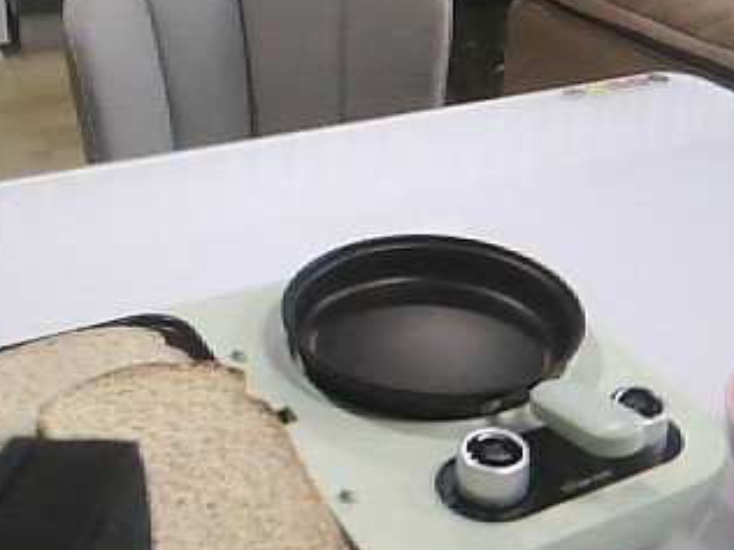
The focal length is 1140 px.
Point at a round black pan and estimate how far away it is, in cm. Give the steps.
Position in the image: (412, 328)
Endpoints: (286, 327), (584, 327)
Size in pixels = 584 - 286 = 298 px
Physical size ≈ 16.0 cm
Distance from the camera = focal length × physical size / size in pixels = 1140 × 16.0 / 298 = 61.2 cm
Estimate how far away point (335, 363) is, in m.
0.599
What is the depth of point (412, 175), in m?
0.948
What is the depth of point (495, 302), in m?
0.666
